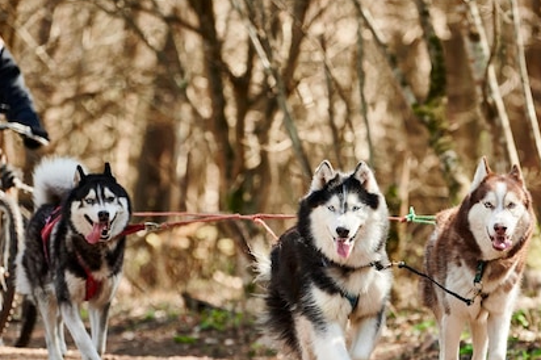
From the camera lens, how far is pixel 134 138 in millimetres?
46600

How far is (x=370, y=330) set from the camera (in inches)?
471

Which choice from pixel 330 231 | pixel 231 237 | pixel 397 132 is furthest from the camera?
pixel 397 132

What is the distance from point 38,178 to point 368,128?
721cm

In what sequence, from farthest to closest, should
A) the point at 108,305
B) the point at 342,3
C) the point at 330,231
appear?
the point at 342,3 → the point at 108,305 → the point at 330,231

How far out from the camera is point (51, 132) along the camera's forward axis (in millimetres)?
36205

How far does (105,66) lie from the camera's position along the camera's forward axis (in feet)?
113

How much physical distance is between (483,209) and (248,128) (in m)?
18.5

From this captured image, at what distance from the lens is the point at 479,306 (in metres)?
12.3

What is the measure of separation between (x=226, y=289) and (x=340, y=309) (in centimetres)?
2024

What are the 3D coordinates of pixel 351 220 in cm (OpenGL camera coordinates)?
(43, -21, -1158)

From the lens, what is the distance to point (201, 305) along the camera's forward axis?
24916 mm

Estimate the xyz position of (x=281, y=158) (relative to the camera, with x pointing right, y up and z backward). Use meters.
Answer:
(0.19, 0.36, -36.39)

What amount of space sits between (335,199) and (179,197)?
1140 inches

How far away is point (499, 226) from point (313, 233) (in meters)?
1.01

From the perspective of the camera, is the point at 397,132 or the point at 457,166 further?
the point at 397,132

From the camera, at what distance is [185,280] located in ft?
110

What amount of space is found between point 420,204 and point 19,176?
56.5 feet

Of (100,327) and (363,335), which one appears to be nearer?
(363,335)

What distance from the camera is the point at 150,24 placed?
41.0 meters

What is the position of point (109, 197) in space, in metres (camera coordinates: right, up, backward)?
(-1.01, -0.11, -13.83)

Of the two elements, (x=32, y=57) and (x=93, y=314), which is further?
(x=32, y=57)

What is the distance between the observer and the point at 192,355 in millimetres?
20415
